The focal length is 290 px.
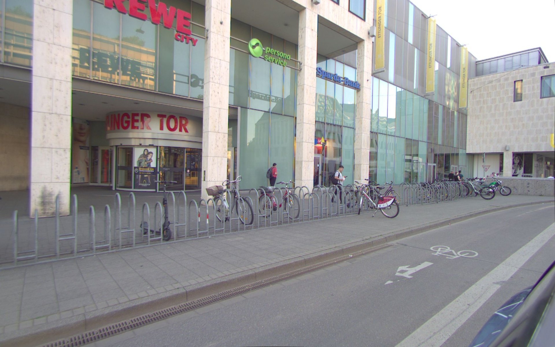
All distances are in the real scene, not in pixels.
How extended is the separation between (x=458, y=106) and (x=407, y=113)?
13.9 meters

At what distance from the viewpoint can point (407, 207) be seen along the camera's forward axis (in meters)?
11.6

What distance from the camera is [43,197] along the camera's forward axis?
7.73 m

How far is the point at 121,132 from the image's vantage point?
15.1 metres

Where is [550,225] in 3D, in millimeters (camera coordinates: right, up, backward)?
(7740, -1502, -8026)

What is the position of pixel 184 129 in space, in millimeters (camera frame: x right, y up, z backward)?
(-4861, 2127, -15677)

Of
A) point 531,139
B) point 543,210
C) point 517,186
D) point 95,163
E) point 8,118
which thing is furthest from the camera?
point 531,139

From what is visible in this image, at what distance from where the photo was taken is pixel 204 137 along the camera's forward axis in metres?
11.1

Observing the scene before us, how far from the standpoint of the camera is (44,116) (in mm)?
7740

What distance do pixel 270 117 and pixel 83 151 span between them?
12.4m

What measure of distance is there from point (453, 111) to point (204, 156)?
34.9m

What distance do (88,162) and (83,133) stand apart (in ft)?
6.00

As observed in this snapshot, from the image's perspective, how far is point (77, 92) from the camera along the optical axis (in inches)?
462

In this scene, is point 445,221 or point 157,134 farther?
point 157,134

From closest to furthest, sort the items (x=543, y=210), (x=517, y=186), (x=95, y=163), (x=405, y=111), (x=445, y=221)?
1. (x=445, y=221)
2. (x=543, y=210)
3. (x=95, y=163)
4. (x=517, y=186)
5. (x=405, y=111)

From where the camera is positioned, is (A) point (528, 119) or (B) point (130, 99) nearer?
(B) point (130, 99)

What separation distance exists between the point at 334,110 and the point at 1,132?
18.9 m

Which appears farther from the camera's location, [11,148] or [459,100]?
[459,100]

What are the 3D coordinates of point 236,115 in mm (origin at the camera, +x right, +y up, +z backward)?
(-2132, 2953, -16219)

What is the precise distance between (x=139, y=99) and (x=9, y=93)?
515cm

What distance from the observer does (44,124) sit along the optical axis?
775 cm

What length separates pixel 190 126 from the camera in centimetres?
1591

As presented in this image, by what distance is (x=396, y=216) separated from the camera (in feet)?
29.4
